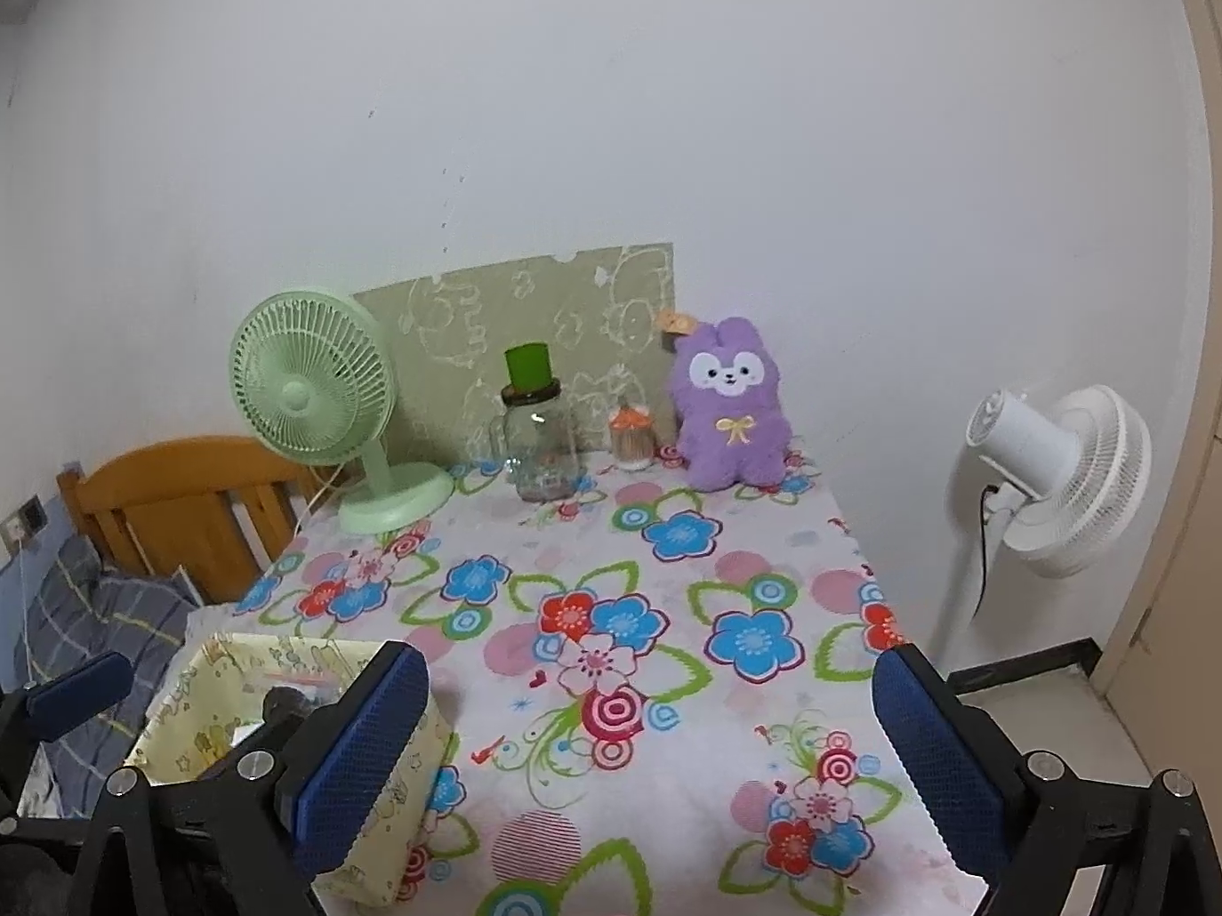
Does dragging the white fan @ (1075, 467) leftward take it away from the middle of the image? No
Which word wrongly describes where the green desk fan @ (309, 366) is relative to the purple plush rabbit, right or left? Right
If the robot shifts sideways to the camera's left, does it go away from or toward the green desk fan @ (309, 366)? Toward
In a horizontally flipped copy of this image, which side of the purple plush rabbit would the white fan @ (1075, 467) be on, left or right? Left
